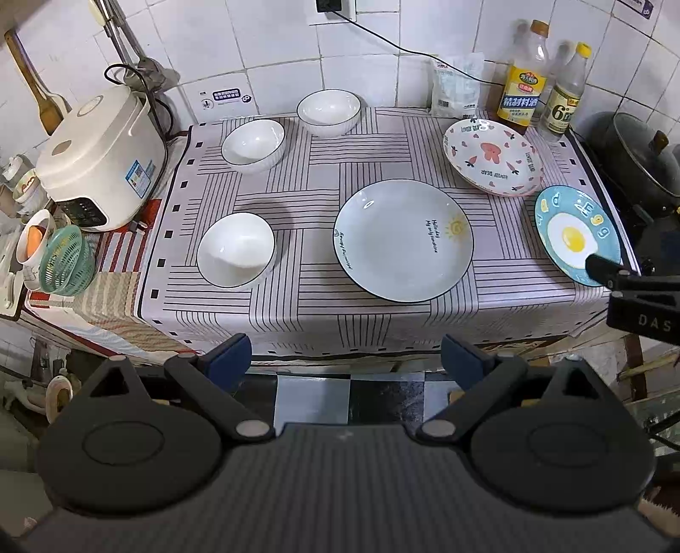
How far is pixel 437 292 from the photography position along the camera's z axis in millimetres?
405

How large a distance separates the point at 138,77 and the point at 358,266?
542 millimetres

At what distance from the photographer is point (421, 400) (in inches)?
42.48

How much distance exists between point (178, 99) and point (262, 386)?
1003 millimetres

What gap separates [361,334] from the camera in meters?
0.49

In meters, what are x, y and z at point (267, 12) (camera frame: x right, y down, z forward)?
(-0.133, -0.444, 0.417)

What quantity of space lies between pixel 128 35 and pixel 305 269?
1.947 feet

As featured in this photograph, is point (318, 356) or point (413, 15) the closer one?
point (413, 15)

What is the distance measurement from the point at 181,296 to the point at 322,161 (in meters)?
0.34

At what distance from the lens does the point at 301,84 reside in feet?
1.88

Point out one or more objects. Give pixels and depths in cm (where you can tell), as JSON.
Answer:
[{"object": "green basket", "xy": [66, 262]}, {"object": "white rice cooker", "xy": [100, 160], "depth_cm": 39.9}, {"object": "pink-patterned plate", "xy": [493, 158], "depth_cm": 51.9}, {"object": "sun drawing", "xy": [458, 227], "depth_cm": 44.1}, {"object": "blue fried-egg plate", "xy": [574, 234], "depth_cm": 43.6}]

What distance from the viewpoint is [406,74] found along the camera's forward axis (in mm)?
543

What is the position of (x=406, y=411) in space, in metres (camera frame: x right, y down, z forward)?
(0.232, 0.525, 1.063)

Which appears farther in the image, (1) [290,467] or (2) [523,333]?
(2) [523,333]

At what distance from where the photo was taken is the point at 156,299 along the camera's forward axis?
473 mm

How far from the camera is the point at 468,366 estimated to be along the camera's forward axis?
10.3cm

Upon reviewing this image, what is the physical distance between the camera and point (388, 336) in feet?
1.65
